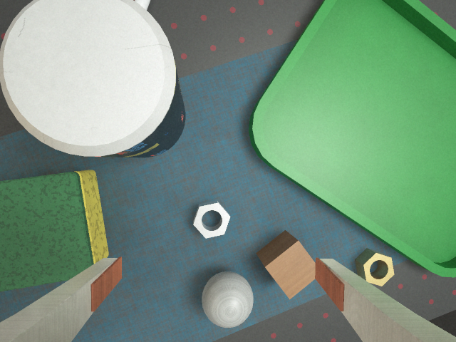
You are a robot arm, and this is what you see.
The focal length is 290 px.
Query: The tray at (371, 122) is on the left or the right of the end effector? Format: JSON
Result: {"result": "right"}
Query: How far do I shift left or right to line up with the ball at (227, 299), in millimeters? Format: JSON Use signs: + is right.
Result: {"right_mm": 6}
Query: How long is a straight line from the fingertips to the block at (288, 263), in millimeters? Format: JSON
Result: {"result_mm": 90}
